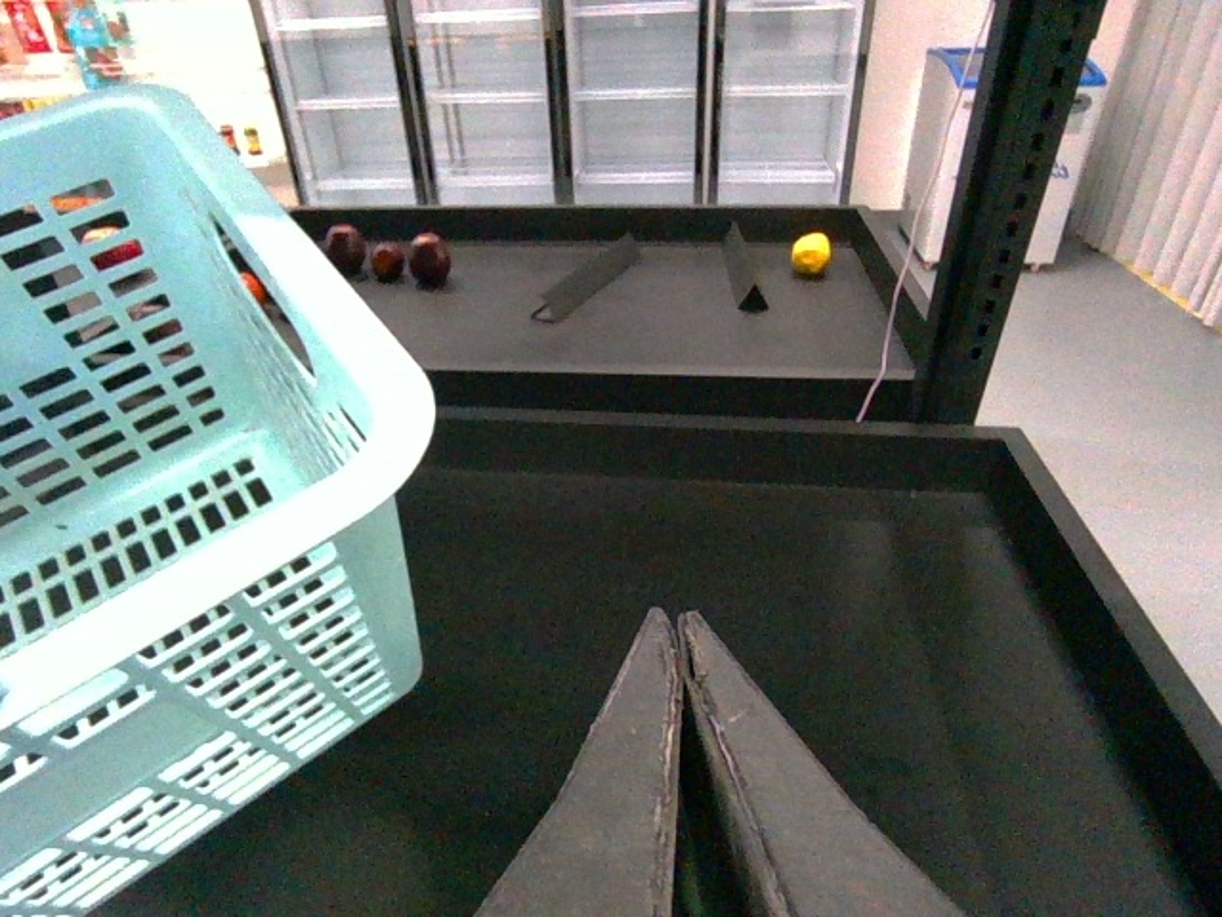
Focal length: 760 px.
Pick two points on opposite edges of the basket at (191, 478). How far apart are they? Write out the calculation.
Actual span ≈ 27.4 cm
Edges: (217, 136), (217, 824)
Apparent span = 824 - 136 = 688 px
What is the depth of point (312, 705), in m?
0.282
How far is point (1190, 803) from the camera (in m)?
0.473
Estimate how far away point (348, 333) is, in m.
0.232
